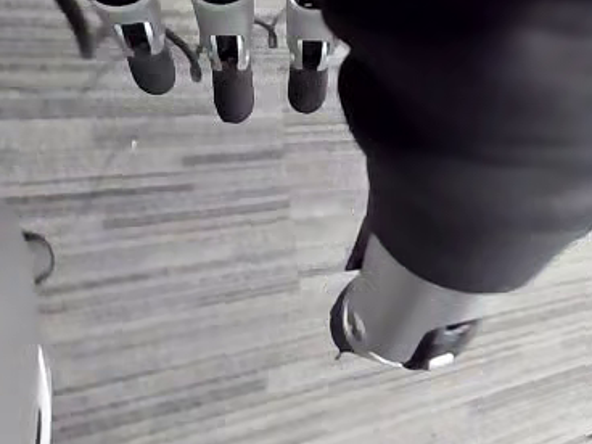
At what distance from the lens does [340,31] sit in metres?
0.071

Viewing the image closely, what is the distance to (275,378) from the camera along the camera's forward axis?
67.9 centimetres

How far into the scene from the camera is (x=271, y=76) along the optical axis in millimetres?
665

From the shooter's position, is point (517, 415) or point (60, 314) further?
point (517, 415)

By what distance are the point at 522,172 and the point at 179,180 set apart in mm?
588

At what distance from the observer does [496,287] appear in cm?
10.0

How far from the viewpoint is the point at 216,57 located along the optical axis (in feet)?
0.568

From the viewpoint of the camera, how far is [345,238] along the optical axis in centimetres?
71.3

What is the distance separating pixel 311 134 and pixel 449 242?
0.619 metres

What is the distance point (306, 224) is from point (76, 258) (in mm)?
299

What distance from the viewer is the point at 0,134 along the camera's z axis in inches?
21.64

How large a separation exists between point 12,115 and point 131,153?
0.451 ft

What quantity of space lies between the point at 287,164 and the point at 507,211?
2.007 feet

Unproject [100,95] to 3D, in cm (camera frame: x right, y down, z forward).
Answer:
(-24.3, -15.6, 58.9)

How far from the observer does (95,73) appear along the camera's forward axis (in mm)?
587

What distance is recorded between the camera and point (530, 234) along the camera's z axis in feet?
0.254

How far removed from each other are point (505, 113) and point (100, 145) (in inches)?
23.54

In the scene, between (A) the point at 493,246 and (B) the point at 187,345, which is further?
(B) the point at 187,345

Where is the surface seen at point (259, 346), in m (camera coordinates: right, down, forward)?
(-0.050, 0.166, 0.669)

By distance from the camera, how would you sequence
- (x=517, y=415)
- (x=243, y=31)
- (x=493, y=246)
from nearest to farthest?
(x=493, y=246)
(x=243, y=31)
(x=517, y=415)

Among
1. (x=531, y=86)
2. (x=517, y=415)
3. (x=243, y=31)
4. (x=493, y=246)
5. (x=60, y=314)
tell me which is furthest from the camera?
(x=517, y=415)

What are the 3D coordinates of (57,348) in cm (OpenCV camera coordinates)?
(-27.8, 14.5, 57.8)

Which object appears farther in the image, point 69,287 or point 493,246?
point 69,287
